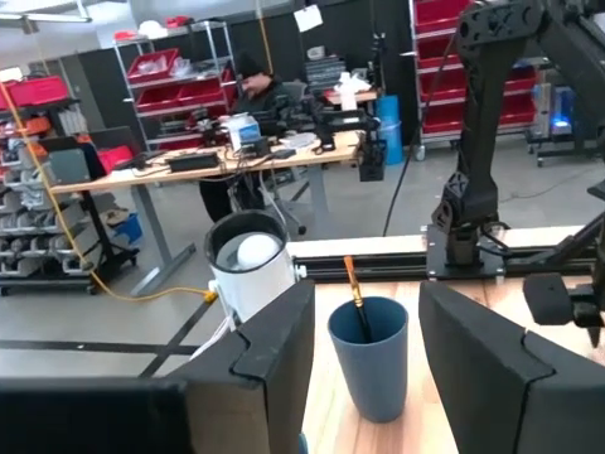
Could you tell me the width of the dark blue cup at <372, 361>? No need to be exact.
70 mm, roughly.
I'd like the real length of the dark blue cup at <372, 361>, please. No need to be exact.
around 132 mm
